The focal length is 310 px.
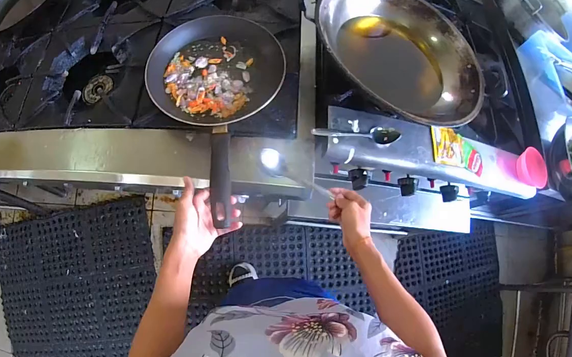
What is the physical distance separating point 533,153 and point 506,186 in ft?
0.395

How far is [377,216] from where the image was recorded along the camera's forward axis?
2.977 ft

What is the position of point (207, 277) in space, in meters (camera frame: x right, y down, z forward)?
(-0.334, 0.415, 1.250)

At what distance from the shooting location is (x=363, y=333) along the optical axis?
225 millimetres

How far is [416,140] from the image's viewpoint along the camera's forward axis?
61.6 cm

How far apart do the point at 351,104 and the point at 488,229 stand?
59.77 inches

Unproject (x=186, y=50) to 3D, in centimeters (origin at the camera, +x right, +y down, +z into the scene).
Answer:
(-19.8, -26.9, 58.3)

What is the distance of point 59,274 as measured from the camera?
112.4cm

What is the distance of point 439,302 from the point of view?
1400 millimetres

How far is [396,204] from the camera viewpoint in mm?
917

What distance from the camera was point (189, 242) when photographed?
0.411 m

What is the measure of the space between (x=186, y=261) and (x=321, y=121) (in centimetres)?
36.9

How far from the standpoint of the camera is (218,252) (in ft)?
4.229

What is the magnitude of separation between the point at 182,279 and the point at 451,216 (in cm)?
91.6

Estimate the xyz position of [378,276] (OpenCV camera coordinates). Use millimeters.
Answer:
(135, 139, 426)

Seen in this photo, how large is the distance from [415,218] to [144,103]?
0.821m

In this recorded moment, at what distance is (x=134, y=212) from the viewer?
1.266 metres

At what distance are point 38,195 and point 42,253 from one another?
0.970ft
